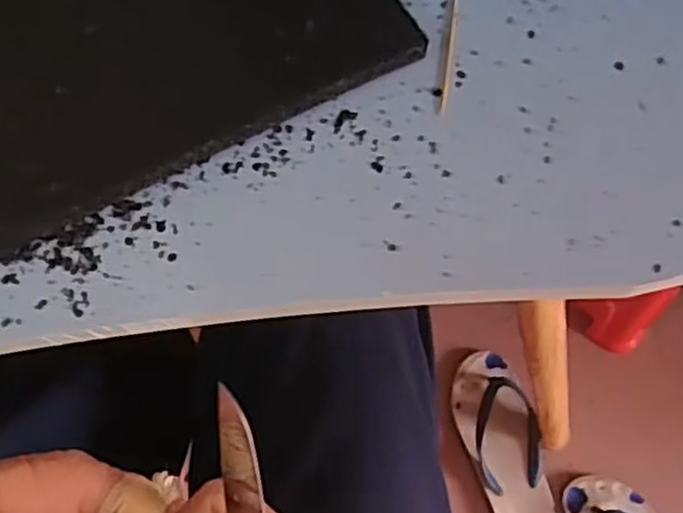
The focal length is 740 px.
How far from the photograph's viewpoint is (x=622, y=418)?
40.71 inches

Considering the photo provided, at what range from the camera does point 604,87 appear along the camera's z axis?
0.304 m

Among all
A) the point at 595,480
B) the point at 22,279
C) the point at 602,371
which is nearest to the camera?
the point at 22,279

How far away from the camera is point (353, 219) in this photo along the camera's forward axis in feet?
0.934

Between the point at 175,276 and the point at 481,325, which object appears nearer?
the point at 175,276

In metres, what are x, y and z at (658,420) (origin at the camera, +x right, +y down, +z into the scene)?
(0.439, 0.227, 1.018)

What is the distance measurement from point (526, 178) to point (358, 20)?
94mm

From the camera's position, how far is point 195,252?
0.280 m

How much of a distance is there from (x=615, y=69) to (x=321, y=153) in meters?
0.125

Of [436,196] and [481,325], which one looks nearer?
[436,196]

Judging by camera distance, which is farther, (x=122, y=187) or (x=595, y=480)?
(x=595, y=480)

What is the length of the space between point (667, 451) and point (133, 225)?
0.930 metres

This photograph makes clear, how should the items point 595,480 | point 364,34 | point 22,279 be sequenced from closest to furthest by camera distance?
1. point 22,279
2. point 364,34
3. point 595,480

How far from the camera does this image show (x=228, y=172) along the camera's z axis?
0.962ft

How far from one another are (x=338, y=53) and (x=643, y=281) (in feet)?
0.481

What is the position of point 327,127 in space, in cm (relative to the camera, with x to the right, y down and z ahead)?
(-0.6, -5.1, 30.0)

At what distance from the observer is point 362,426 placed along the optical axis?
38.0 centimetres

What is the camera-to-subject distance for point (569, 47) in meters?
0.313

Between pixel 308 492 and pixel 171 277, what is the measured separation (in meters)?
0.154

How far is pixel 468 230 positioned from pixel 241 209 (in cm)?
8.7

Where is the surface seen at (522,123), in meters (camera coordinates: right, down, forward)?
(0.072, -0.052, 0.299)

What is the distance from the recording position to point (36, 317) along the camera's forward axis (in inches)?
10.66

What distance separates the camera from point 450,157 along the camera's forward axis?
0.961ft
